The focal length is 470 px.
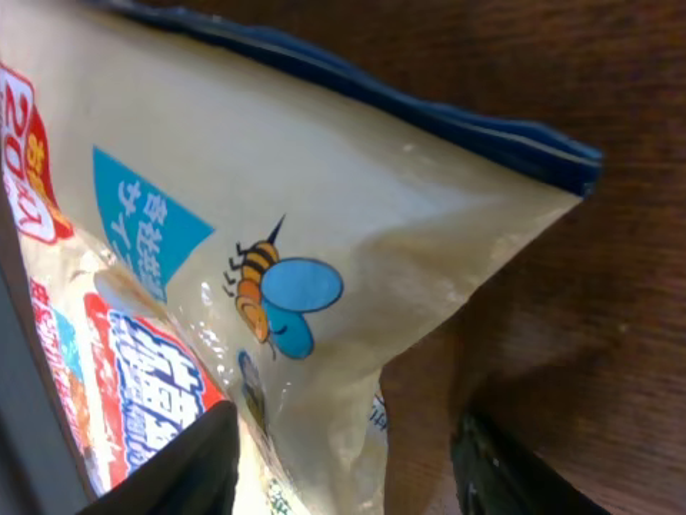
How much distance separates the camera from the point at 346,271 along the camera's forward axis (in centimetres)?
6.1

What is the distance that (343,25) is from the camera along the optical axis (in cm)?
8.5

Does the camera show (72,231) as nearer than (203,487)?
No

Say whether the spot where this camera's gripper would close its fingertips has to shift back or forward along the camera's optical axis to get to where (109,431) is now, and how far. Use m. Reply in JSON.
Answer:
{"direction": "forward", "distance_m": 0.042}

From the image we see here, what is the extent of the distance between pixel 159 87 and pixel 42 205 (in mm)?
54

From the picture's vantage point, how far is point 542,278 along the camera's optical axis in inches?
3.09

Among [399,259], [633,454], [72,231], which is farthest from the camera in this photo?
[72,231]

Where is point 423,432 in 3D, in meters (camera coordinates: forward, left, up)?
(0.107, -0.019, -0.040)

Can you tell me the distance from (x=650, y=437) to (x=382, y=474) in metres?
0.051

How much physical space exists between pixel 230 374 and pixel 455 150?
55mm

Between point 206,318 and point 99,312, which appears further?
point 99,312

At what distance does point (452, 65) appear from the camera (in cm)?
7.6

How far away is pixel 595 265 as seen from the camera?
0.239 feet

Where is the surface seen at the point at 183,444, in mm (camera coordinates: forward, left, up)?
(73, 25, -29)

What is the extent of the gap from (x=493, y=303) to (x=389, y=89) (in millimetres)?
43

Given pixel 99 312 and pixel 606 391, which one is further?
pixel 99 312

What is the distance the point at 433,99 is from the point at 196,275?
5.0 centimetres

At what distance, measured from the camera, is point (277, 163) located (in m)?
0.063

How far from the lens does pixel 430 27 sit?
76mm

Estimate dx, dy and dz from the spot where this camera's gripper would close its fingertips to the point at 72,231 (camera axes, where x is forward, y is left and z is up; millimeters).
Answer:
(11, 62, 41)

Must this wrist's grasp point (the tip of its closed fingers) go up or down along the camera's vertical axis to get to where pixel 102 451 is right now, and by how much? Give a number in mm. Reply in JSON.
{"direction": "down", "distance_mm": 26}

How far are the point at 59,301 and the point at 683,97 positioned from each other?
0.447ft

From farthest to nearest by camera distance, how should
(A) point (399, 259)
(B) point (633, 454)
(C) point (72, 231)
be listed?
1. (C) point (72, 231)
2. (B) point (633, 454)
3. (A) point (399, 259)

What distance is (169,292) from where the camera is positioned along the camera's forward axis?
0.082m

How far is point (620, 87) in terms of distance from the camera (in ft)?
0.207

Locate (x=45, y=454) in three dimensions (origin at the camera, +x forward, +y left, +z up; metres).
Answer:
(0.287, 0.185, -0.122)

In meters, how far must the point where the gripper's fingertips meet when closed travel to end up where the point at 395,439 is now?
0.024
